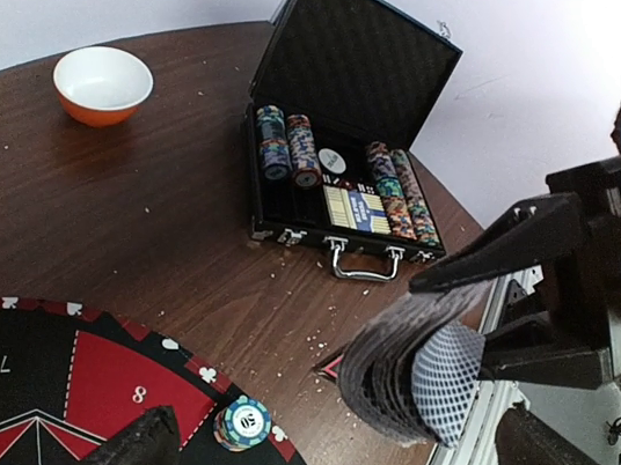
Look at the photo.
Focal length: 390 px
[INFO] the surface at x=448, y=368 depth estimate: 121 mm
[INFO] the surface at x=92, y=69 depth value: 393 mm
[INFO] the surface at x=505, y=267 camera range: 136 mm
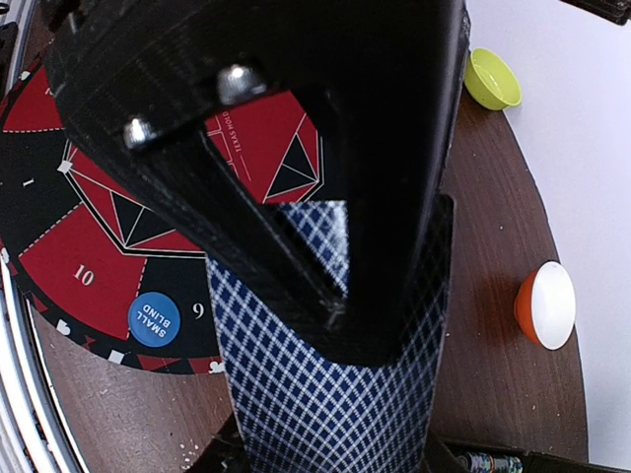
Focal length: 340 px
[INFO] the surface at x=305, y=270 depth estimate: 64 mm
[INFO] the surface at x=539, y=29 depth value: 390 mm
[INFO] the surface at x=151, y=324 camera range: 261 mm
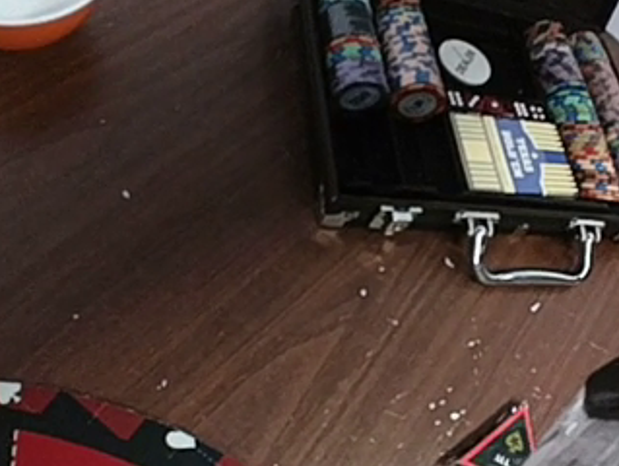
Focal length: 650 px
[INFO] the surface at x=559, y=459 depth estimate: 105 mm
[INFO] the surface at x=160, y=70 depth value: 420 mm
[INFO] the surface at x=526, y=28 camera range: 525 mm
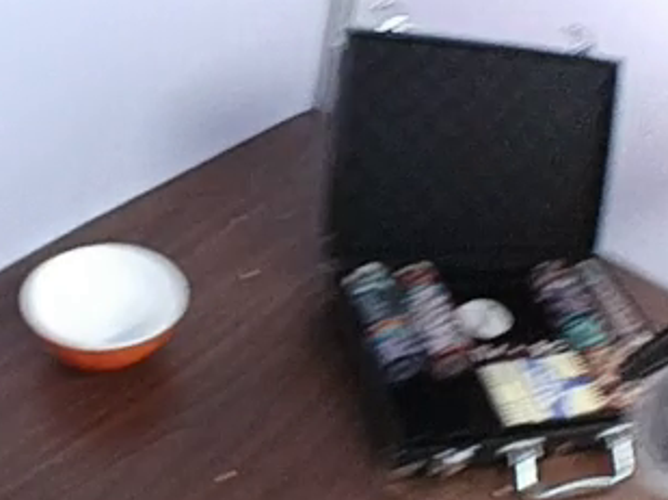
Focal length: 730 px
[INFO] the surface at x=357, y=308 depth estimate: 594 mm
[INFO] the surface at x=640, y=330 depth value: 647 mm
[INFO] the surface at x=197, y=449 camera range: 492 mm
